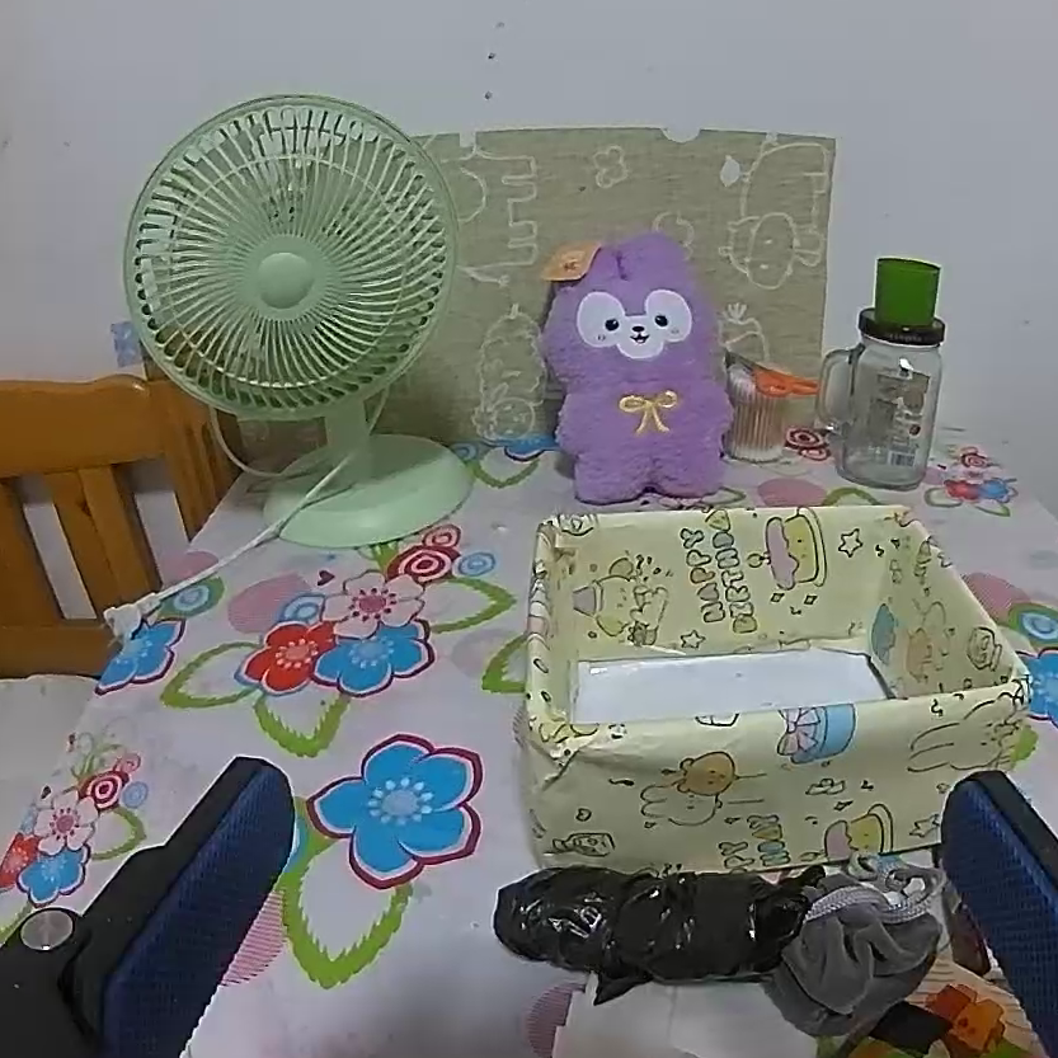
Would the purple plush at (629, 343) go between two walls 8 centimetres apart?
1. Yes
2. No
2
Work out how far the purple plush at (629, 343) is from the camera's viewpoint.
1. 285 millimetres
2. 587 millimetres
2
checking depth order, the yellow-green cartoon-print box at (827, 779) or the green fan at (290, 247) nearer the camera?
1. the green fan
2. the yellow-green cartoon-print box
2
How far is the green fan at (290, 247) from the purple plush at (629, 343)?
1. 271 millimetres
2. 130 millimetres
1
